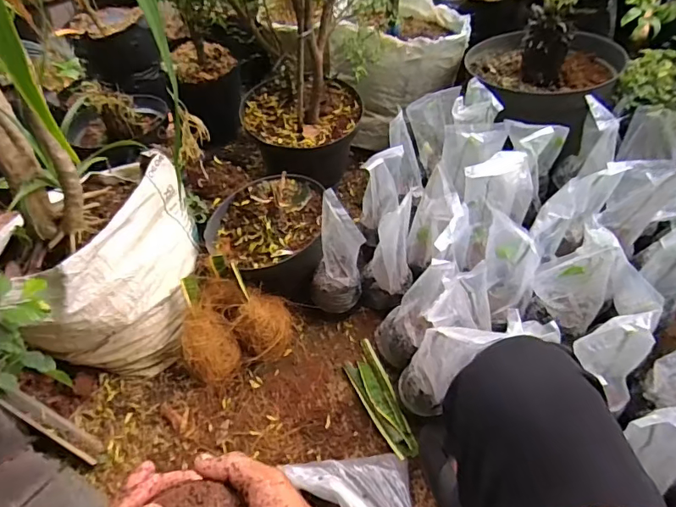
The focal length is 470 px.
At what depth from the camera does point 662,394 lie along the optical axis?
0.689 metres

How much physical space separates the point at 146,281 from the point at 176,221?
0.435 feet

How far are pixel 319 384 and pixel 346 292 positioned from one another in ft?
0.547

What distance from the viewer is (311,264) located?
33.84 inches

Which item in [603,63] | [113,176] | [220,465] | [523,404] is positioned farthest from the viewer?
[603,63]

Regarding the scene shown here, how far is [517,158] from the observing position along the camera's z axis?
82.0 cm

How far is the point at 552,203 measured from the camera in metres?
0.786

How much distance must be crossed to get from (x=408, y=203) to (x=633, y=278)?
349 mm

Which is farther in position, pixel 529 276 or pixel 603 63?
pixel 603 63

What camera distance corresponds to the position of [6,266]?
779 mm

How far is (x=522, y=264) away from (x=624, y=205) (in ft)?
0.920

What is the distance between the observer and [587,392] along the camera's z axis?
353 mm

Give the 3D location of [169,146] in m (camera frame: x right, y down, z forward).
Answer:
(-0.355, -0.226, 1.002)

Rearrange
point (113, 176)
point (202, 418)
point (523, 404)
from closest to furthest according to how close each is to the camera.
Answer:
1. point (523, 404)
2. point (202, 418)
3. point (113, 176)

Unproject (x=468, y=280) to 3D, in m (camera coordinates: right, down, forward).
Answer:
(0.187, 0.038, 0.677)

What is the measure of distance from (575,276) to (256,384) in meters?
0.548

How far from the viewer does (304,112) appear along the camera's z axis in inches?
42.26

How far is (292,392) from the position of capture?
2.669ft

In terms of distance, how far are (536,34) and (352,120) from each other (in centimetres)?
43.4

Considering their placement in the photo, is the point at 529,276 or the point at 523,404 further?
the point at 529,276

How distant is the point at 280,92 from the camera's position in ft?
3.724

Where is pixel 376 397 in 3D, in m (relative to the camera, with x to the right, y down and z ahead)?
(0.064, 0.238, 0.786)

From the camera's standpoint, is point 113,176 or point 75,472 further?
point 113,176
